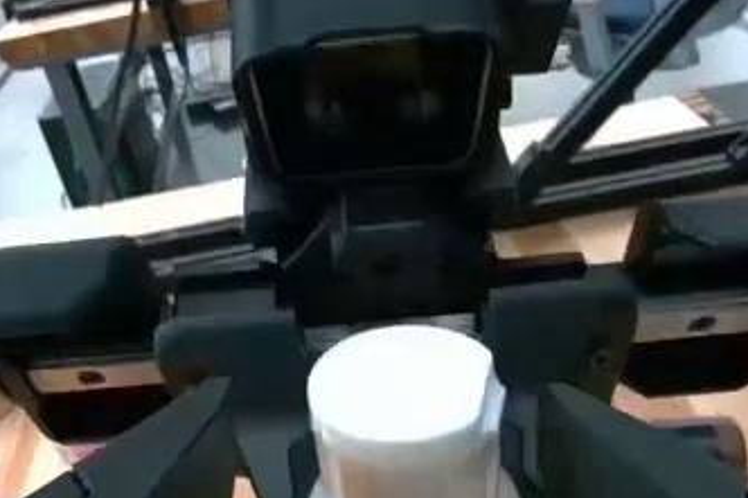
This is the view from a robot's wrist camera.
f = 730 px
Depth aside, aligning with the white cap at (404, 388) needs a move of 0 millimetres to the right and 10 millimetres up.
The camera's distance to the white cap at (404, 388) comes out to 100 millimetres.
